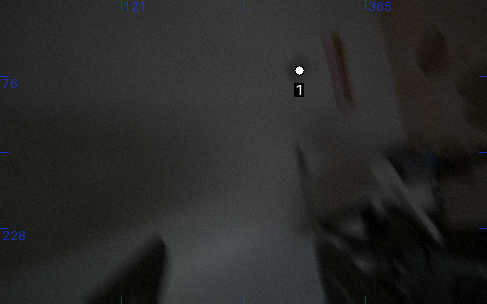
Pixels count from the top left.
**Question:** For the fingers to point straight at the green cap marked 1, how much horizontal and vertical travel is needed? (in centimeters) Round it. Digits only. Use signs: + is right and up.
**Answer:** (+9, +8)

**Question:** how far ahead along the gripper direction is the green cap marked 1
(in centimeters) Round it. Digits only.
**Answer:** 23

